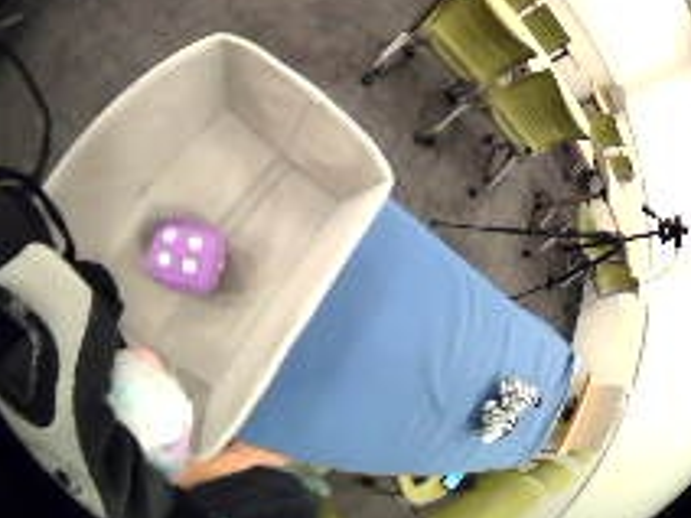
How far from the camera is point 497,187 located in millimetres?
1300

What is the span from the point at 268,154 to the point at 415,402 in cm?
43.8

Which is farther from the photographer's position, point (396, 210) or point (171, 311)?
point (396, 210)

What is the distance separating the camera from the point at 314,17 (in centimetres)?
95.3

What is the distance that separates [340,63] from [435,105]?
2.000ft

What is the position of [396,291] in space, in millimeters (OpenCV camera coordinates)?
(75, 51, 374)

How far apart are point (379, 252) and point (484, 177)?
1273mm

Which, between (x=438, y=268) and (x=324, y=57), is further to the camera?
(x=324, y=57)

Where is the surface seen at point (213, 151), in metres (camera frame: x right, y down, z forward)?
(-0.167, -0.124, 0.265)

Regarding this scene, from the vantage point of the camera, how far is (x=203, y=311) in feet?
0.872

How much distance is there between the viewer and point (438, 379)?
15.44 inches

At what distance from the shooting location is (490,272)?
1248 mm

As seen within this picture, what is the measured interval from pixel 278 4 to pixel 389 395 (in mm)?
1766

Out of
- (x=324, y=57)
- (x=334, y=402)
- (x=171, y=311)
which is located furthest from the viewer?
(x=324, y=57)

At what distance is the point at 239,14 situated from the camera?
32.35 inches

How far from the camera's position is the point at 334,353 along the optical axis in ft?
1.166

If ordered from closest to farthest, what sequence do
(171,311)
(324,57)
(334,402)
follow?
(171,311)
(334,402)
(324,57)

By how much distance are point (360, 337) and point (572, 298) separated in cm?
203.2

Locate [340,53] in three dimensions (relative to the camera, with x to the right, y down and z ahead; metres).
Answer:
(-0.051, -1.071, 1.006)

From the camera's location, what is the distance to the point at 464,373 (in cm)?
40.3

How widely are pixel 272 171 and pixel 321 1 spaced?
159.0 centimetres

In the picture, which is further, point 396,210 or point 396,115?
point 396,115

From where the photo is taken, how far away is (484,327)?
41.0 centimetres
